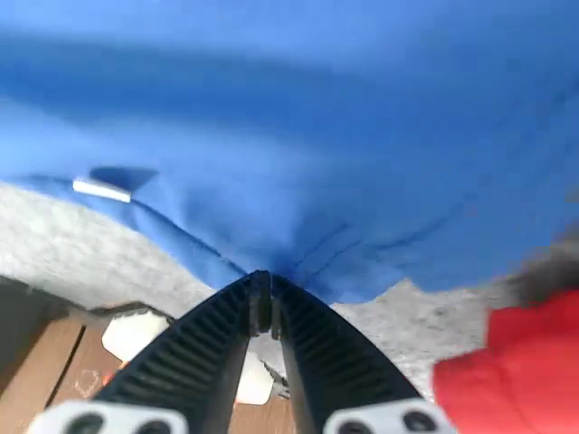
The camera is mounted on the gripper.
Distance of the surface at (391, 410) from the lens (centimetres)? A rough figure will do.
It's 8 centimetres away.
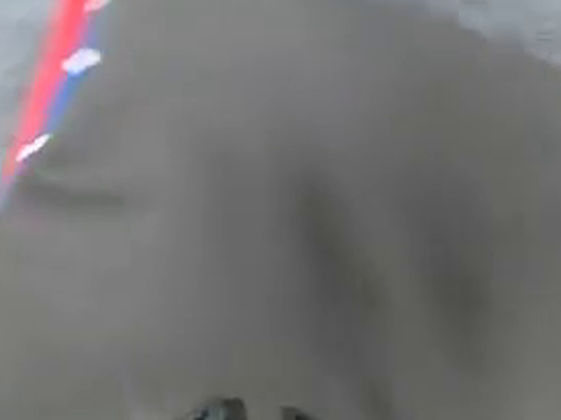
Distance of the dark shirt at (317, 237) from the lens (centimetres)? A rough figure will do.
It's 25 centimetres away.
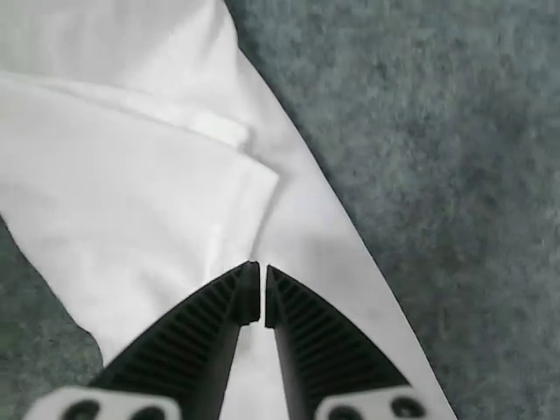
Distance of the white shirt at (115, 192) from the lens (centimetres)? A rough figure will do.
It's 16 centimetres away.
